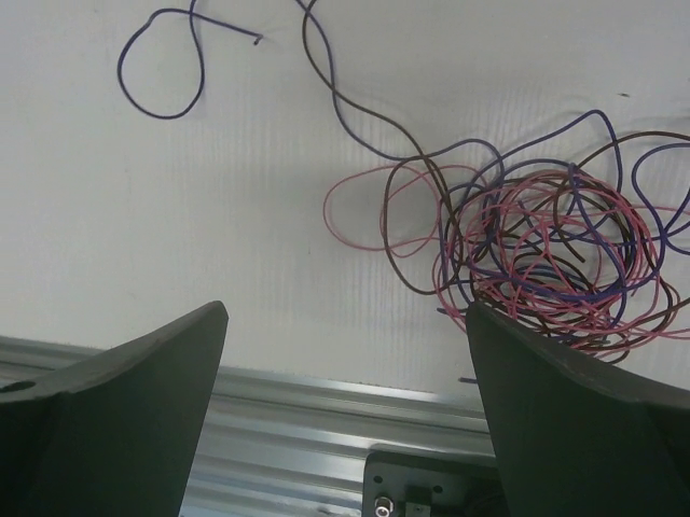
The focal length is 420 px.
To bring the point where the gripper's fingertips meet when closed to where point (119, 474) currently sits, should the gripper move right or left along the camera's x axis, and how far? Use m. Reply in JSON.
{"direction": "left", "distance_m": 0.043}

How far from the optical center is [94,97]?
0.867 feet

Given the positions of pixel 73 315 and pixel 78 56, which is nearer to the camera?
pixel 78 56

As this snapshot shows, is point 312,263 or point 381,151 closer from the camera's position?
point 381,151

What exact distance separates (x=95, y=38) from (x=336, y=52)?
6.00 inches

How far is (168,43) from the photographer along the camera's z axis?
24.7 centimetres

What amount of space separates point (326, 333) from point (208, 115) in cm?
15.4

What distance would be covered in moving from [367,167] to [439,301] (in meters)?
0.091

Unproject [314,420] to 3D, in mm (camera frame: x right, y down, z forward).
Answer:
(-24, 116, 298)

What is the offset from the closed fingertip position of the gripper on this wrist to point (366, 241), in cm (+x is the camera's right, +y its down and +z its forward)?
(1.2, -2.8, 10.5)

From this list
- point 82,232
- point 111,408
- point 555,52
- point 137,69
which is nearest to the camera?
point 111,408

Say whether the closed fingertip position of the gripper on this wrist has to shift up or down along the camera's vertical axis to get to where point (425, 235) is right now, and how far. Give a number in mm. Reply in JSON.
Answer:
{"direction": "up", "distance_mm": 31}

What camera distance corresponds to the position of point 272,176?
255mm

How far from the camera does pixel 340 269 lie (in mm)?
262

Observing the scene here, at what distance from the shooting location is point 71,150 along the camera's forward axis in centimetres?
27.6

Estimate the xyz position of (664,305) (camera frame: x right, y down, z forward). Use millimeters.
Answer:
(177, 27, 232)

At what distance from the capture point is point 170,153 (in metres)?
0.263

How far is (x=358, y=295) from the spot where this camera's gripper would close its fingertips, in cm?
11.5

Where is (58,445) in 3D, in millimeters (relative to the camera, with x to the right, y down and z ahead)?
(-45, 29, 64)

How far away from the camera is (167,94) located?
0.254m

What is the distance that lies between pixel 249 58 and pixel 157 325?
191 mm

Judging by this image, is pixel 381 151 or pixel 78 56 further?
pixel 78 56

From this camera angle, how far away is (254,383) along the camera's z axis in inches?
11.78

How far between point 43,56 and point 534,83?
11.65 inches

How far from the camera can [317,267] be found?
10.41 inches

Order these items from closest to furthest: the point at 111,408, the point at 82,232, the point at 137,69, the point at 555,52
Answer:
the point at 111,408 → the point at 555,52 → the point at 137,69 → the point at 82,232

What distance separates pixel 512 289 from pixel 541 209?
4.6 centimetres
